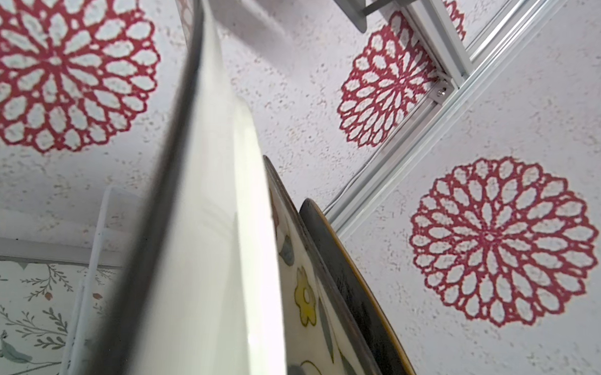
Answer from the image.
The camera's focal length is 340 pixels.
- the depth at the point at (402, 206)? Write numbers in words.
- Five hundred seventy-one millimetres
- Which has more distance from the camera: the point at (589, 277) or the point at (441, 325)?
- The point at (441, 325)
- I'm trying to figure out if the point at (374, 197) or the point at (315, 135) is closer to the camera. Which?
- The point at (315, 135)
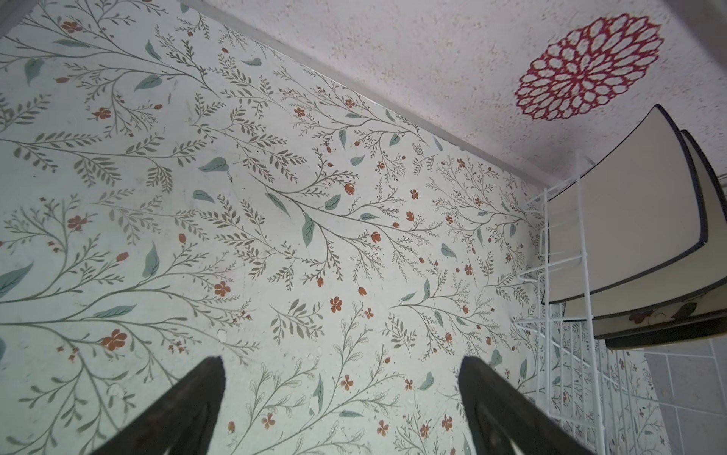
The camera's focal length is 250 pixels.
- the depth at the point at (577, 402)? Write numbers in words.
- Four hundred eighteen millimetres
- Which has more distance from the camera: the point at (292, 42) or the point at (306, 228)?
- The point at (292, 42)
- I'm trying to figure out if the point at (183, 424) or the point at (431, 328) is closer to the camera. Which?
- The point at (183, 424)
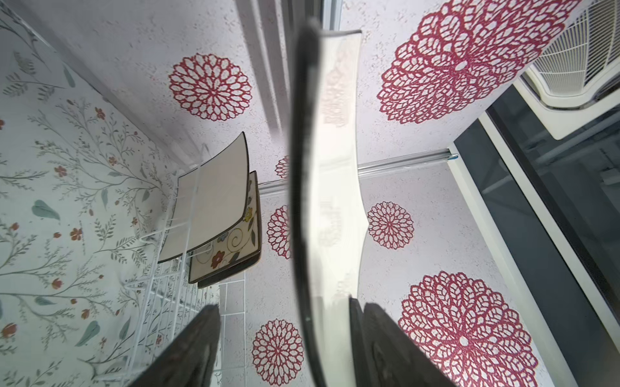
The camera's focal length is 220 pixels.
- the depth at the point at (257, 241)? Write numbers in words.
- Four hundred thirty-six millimetres
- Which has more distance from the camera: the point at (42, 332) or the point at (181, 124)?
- The point at (181, 124)
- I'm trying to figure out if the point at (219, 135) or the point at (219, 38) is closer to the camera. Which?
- The point at (219, 38)
